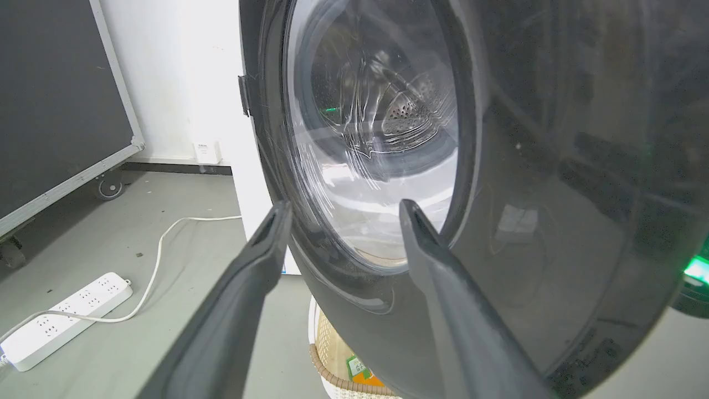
1. Note to self: check how much farther point x=102, y=69 is from the camera than point x=169, y=270.
14.2 cm
2. Tell me the distance from the viewpoint to point x=159, y=281.
69.3 cm
3. what depth is point x=51, y=182 at
74.1 cm
4. Can you tell me which is farther away, point x=57, y=297 or point x=130, y=67?
Point x=130, y=67
5. Let me know the depth of point x=254, y=169.
52.0 cm
6. Judging from the image, how far is point x=254, y=169 from point x=130, y=67?
86.4 cm
